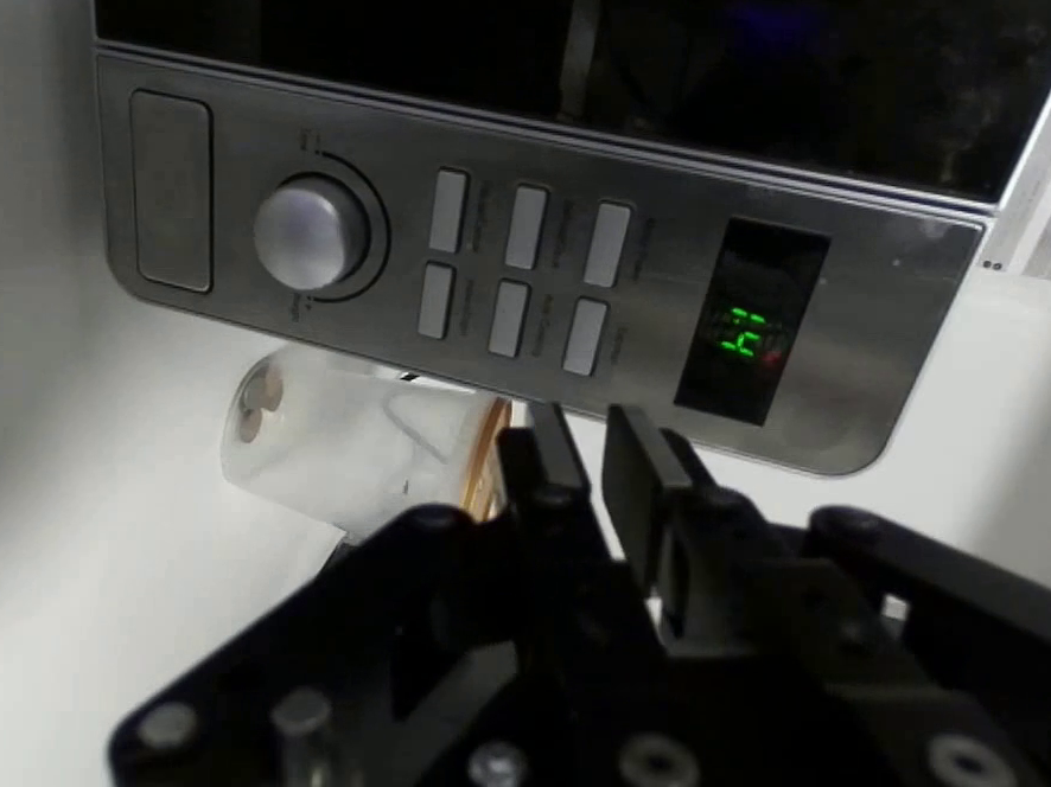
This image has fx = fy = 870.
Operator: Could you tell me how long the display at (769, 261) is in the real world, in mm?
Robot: about 52 millimetres
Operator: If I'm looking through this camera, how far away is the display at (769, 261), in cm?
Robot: about 21.1 centimetres
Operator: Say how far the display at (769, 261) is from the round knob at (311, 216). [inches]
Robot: about 4.7 inches
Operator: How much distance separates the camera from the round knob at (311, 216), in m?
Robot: about 0.238 metres
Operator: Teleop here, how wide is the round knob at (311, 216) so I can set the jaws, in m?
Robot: about 0.033 metres
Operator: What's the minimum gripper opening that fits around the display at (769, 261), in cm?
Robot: about 2.4 centimetres
